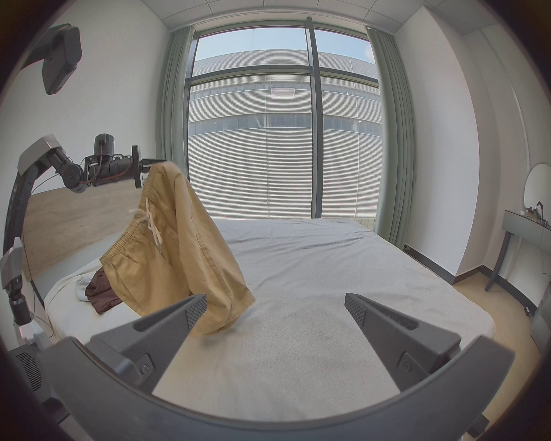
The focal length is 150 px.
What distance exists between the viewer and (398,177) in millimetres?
1228

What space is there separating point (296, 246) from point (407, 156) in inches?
59.82

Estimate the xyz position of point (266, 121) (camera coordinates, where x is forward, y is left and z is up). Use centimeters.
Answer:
(137.8, 9.3, 102.7)

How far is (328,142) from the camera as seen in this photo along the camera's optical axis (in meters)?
1.33

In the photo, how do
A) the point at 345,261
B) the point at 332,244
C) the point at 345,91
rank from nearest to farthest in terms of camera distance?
1. the point at 345,261
2. the point at 332,244
3. the point at 345,91

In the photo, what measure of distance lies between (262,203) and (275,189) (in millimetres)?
216

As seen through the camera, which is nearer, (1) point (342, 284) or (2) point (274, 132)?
(1) point (342, 284)

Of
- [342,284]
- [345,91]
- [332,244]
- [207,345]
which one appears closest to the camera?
[207,345]

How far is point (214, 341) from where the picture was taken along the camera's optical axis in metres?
0.31

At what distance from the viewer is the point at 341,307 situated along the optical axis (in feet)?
1.32

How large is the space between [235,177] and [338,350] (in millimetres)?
1578

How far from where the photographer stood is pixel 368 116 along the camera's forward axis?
1.24 metres

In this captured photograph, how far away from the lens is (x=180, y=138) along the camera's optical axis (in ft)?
4.12

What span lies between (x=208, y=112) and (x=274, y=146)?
2.801 ft

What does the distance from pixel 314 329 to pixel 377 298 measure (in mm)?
252

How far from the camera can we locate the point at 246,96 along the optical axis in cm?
130.0

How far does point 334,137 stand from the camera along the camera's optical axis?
4.324 feet

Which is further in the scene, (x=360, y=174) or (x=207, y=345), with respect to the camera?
(x=360, y=174)

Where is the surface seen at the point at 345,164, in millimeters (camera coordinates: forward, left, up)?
(1381, -716, 574)

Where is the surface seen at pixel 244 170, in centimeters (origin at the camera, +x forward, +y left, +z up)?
(150.7, 32.0, 52.6)

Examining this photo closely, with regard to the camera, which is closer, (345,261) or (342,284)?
(342,284)

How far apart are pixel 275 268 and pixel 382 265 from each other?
510 millimetres

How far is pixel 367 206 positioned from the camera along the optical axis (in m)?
1.47
